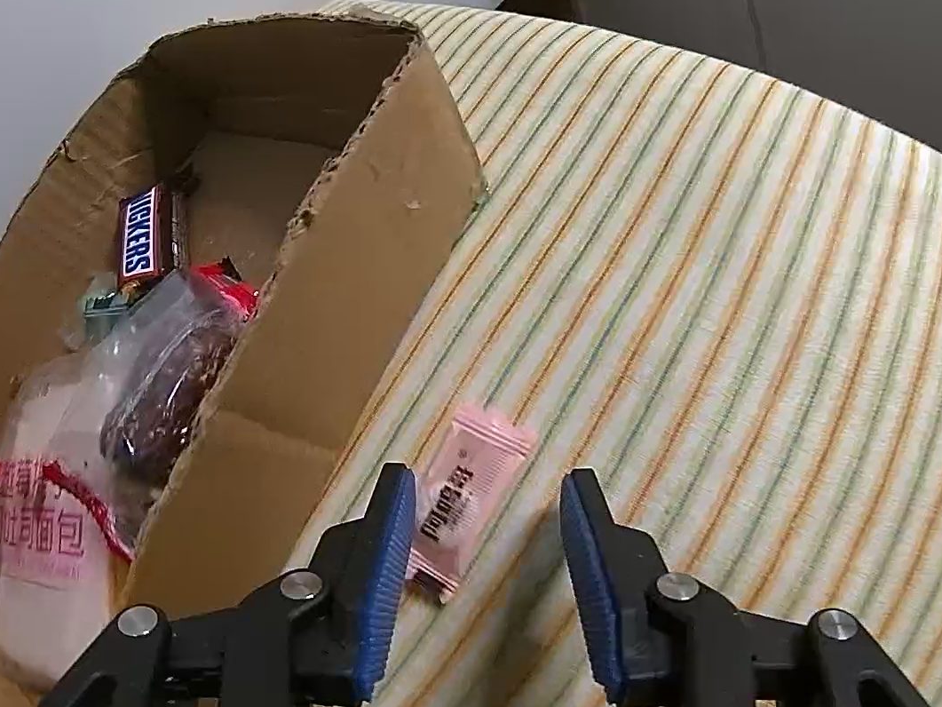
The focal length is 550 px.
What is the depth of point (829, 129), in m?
0.142
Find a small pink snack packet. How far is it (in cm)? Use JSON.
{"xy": [472, 488], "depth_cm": 13.2}
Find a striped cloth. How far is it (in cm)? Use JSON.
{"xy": [787, 315], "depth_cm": 12.7}
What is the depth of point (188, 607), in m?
0.100
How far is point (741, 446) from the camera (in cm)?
11.9
